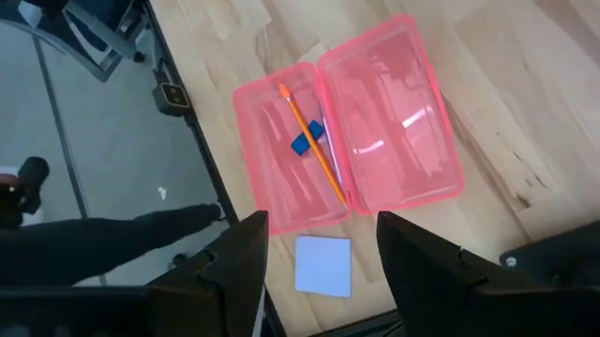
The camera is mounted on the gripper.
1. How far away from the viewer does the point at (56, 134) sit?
The point at (56, 134) sits about 2363 mm away.
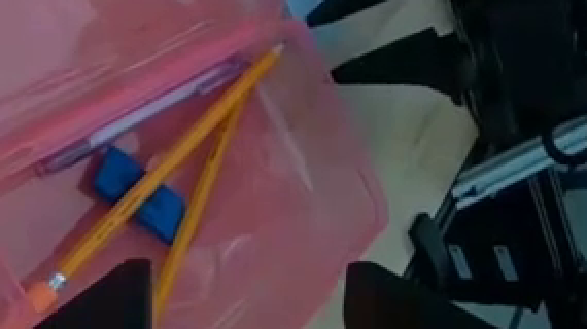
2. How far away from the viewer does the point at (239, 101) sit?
The point at (239, 101) sits about 330 mm away.
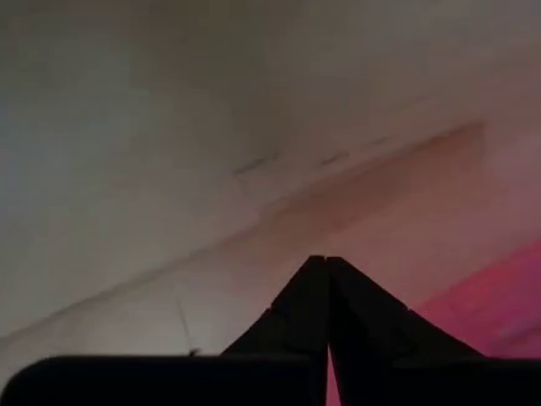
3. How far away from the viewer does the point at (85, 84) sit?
The point at (85, 84) sits about 83 mm away.
